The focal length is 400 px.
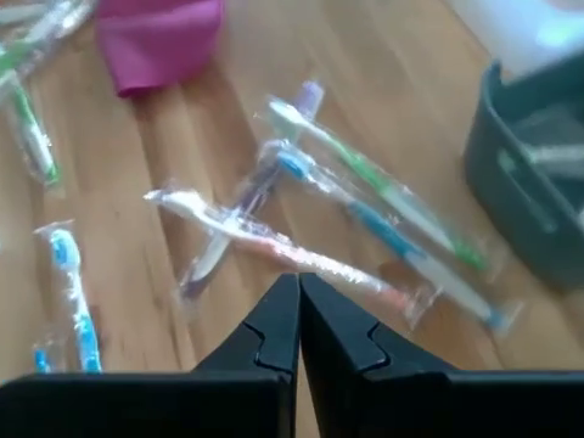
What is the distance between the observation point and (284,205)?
0.938 feet

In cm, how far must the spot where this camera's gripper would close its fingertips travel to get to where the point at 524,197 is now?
16.8

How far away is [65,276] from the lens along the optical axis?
10.55 inches

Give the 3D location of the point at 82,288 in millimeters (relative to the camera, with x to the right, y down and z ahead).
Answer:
(-150, 50, 271)

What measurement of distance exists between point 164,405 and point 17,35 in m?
0.455

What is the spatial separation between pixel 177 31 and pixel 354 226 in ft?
0.725

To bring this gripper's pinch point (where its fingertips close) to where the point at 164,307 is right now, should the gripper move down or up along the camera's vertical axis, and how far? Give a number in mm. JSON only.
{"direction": "down", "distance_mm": 42}

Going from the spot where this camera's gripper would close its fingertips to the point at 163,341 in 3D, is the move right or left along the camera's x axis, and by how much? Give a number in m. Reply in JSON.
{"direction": "left", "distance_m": 0.088}

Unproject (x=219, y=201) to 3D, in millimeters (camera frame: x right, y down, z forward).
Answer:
(-54, -13, 291)

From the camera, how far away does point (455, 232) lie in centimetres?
27.1

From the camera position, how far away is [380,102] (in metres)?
0.315

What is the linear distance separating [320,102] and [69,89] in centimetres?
22.6

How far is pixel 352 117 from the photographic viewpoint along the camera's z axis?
0.311 m

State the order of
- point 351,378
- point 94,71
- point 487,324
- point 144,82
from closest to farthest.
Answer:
point 351,378 < point 487,324 < point 144,82 < point 94,71

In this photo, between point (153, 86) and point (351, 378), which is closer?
point (351, 378)

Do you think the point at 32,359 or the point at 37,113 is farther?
the point at 37,113

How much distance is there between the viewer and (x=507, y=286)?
0.841 ft

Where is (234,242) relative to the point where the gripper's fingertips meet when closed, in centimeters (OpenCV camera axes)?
(-4.3, -0.2, 16.1)

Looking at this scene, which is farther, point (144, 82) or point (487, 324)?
point (144, 82)

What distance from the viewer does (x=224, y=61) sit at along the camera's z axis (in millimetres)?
342

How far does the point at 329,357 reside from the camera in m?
0.075

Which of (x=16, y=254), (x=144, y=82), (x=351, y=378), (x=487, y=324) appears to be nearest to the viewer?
(x=351, y=378)

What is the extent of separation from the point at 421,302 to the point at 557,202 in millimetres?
96

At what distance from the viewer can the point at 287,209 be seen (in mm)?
285

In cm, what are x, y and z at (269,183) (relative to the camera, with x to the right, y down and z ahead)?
(-1.7, -2.6, 28.9)

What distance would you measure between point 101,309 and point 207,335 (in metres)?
0.078

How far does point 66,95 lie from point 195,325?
24.2 cm
